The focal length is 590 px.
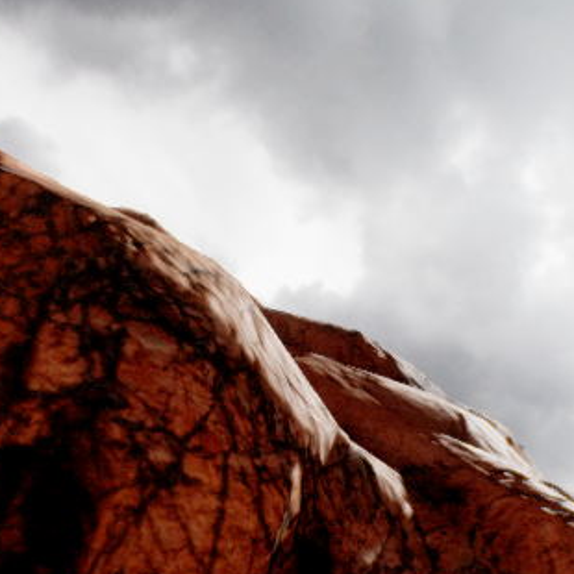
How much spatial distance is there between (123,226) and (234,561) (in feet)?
19.3

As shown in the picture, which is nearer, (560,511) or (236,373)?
(236,373)

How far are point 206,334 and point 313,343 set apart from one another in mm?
15297

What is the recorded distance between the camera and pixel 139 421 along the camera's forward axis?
838cm

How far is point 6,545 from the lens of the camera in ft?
23.8

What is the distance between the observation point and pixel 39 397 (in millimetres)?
7730

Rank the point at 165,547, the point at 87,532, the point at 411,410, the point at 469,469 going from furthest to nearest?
1. the point at 411,410
2. the point at 469,469
3. the point at 165,547
4. the point at 87,532

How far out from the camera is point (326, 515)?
37.2ft

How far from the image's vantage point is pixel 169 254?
1108cm

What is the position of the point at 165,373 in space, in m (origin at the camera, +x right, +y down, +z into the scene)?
(-1.84, 1.36, 8.99)

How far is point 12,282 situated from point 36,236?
0.89 m

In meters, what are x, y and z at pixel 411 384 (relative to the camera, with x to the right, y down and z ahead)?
(5.25, 4.17, 24.39)

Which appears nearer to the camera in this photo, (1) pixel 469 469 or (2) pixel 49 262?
(2) pixel 49 262

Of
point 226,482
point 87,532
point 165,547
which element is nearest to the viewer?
point 87,532

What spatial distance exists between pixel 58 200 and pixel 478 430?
1636 cm

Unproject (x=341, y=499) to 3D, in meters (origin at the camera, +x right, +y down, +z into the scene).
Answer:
(1.14, 4.41, 11.85)

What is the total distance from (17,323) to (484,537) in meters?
11.9

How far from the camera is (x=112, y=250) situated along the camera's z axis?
941 cm

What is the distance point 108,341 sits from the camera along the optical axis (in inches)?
336

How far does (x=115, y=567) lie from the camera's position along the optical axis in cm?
793

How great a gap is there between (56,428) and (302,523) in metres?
5.10

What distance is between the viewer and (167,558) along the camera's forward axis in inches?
329

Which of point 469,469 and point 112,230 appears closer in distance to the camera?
point 112,230
